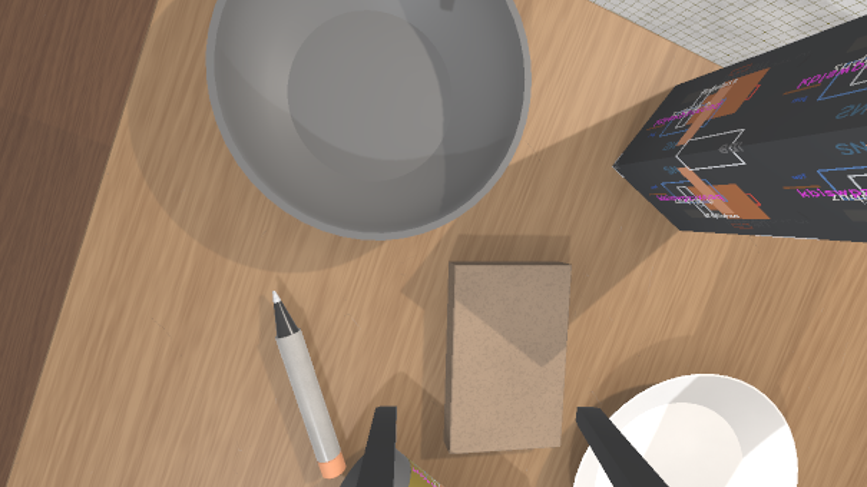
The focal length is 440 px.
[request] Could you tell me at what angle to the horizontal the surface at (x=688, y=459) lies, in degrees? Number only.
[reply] 0
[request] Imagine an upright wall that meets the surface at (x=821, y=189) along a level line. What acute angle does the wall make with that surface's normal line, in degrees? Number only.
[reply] 90
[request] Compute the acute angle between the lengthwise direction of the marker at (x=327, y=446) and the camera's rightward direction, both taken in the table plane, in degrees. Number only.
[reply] 75
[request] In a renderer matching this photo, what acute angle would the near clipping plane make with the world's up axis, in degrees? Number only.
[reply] 77
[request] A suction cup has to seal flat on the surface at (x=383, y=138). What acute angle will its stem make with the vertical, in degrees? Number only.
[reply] 0
